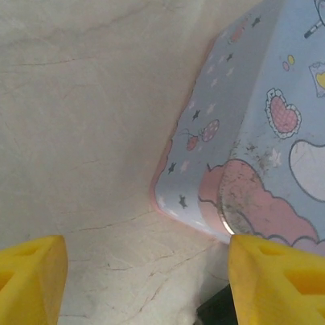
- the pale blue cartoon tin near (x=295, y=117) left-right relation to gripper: right
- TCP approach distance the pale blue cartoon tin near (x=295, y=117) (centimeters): 5
